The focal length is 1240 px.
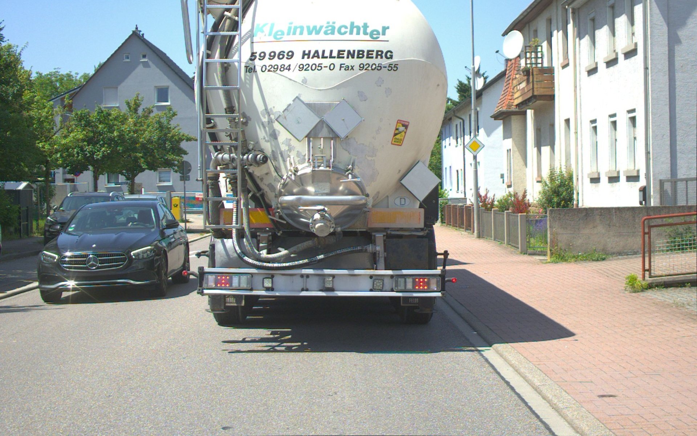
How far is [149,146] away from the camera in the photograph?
44.4 meters

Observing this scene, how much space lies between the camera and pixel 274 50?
11542mm

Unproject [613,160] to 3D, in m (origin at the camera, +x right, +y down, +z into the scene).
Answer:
(7.12, -1.40, 33.14)

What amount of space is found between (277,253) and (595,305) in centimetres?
545

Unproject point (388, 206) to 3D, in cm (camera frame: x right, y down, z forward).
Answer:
(41, -7, 1226)

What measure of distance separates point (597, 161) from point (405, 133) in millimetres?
24527

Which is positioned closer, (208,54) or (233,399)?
(233,399)

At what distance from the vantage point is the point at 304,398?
9.22 metres

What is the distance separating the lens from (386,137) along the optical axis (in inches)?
458

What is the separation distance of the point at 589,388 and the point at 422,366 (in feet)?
6.06

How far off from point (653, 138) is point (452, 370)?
19.2m

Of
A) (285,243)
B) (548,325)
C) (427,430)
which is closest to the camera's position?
(427,430)

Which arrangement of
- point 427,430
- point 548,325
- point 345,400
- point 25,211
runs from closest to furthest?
point 427,430 < point 345,400 < point 548,325 < point 25,211

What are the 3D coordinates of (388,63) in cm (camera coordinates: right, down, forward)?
(39, -138, 1154)

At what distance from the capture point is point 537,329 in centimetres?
1360

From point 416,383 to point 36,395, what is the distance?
2971 millimetres

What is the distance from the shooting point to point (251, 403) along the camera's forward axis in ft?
29.6

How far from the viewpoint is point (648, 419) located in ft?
27.1

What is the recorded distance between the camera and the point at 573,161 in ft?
128

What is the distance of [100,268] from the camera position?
1845 cm

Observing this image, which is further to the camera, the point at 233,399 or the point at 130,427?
the point at 233,399

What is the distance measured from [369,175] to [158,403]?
11.6ft

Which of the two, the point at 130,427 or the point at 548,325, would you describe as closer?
the point at 130,427
